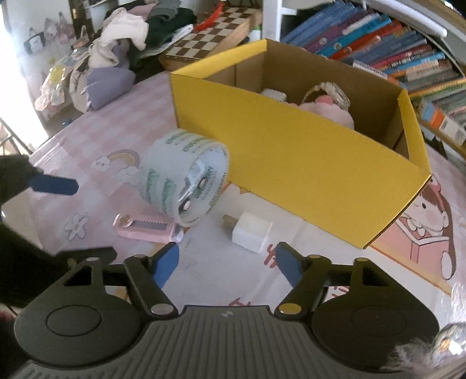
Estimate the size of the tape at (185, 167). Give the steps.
Physical size ~ 7.3 cm
Edge pixels: (159, 210), (206, 138)
Apparent size = sqrt((206 - 159)**2 + (210 - 138)**2) = 86 px
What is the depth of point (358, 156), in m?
0.131
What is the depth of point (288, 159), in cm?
17.4
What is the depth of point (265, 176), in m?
0.208
